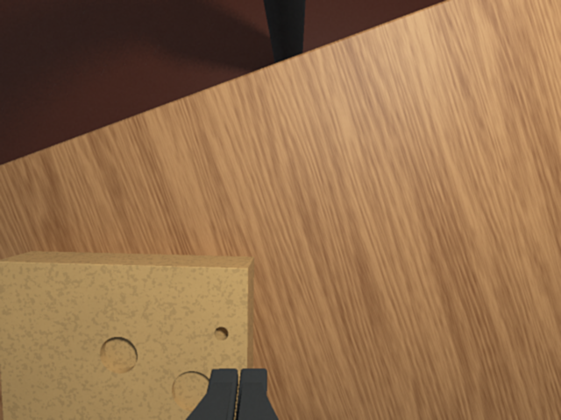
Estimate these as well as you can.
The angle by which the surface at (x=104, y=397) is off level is 0°.
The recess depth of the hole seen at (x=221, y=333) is 1.1 cm.
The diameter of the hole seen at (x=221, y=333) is 1.1 cm.
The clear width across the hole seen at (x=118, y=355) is 3.1 cm.
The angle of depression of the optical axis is 84°.
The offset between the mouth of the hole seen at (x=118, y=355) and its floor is 0.8 cm.
